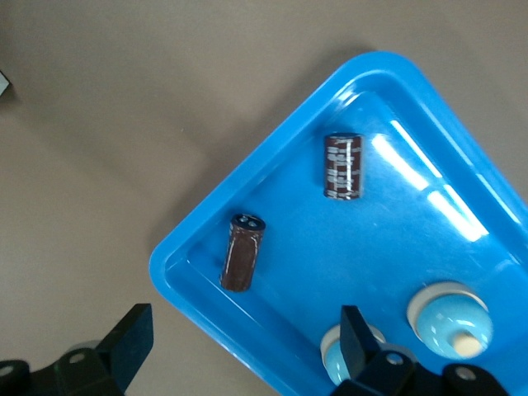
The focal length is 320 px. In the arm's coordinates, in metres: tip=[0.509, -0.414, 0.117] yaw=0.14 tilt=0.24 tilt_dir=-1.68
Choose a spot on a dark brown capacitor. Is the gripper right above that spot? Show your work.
Dark brown capacitor: at (246, 230)
Where the gripper would land: (260, 242)
Error right in the image ≈ -0.010 m
Error up in the image ≈ 0.012 m
Image right, in the arm's axes = (cos(yaw), sin(yaw)) = (cos(0.14), sin(0.14)) = (0.990, 0.140)
Image up, in the arm's axes = (-sin(yaw), cos(yaw)) = (-0.140, 0.990)
Move = error right · image right + error up · image up = -0.010 · (0.990, 0.140) + 0.012 · (-0.140, 0.990) = (-0.012, 0.010) m
New position = tip + move = (0.509, -0.414) + (-0.012, 0.010) = (0.497, -0.404) m
Distance to move = √((-0.012)² + 0.010²) = 0.016 m
Lined up (within 0.02 m)? 0.016 < 0.02, so yes
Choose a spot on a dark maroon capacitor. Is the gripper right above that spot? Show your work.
Dark maroon capacitor: at (341, 146)
Where the gripper would land: (260, 242)
Error right in the image ≈ 0.059 m
Error up in the image ≈ 0.075 m
Image right, in the arm's axes = (cos(yaw), sin(yaw)) = (cos(0.14), sin(0.14)) = (0.990, 0.140)
Image up, in the arm's axes = (-sin(yaw), cos(yaw)) = (-0.140, 0.990)
Move = error right · image right + error up · image up = 0.059 · (0.990, 0.140) + 0.075 · (-0.140, 0.990) = (0.048, 0.083) m
New position = tip + move = (0.509, -0.414) + (0.048, 0.083) = (0.557, -0.331) m
Distance to move = √(0.048² + 0.083²) = 0.096 m
Lined up (within 0.02 m)? 0.096 ≥ 0.02, so no
